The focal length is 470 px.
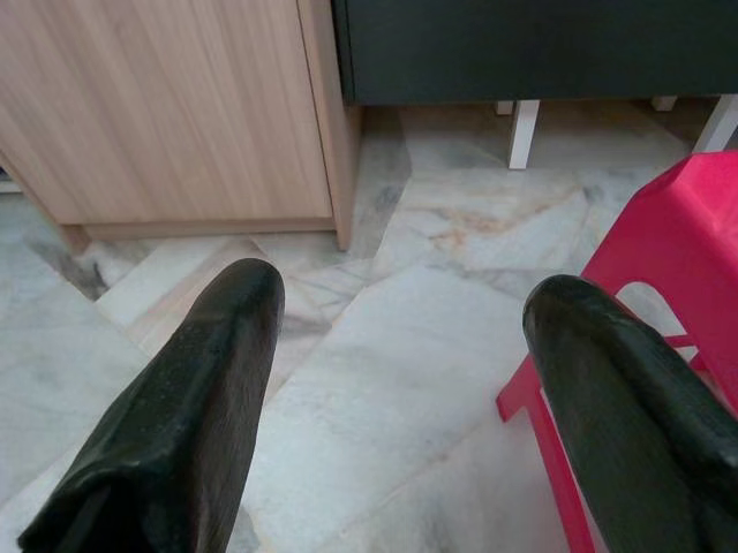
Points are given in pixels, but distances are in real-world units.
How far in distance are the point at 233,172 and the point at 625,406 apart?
31.43 inches

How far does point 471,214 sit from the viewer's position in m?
0.980

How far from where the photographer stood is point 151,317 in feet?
2.787

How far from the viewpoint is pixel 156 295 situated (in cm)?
88.4

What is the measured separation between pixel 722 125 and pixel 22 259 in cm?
147.4

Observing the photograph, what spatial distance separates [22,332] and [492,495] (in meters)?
0.856

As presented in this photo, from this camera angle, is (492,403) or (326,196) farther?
(326,196)

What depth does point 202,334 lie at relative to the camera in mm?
70

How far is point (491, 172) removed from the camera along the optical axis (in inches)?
42.28

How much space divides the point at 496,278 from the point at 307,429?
430 millimetres

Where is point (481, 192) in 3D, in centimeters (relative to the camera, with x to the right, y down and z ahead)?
(23.8, -18.8, 102.6)

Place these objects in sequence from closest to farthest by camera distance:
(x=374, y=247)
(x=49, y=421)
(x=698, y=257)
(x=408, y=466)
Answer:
(x=698, y=257), (x=408, y=466), (x=49, y=421), (x=374, y=247)

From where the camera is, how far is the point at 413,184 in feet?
3.478

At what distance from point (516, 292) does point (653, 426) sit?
2.643ft

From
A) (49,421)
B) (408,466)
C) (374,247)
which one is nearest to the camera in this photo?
(408,466)

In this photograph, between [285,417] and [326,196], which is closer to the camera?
[285,417]

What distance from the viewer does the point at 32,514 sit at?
639 mm

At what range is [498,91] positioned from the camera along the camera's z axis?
2.750 feet

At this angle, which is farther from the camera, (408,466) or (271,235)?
(271,235)

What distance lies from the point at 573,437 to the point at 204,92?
728 millimetres

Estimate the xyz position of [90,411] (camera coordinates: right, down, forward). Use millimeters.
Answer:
(-449, 212, 737)

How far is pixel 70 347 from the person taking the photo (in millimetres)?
821

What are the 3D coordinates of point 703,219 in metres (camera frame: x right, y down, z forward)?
(0.218, -0.039, 0.306)
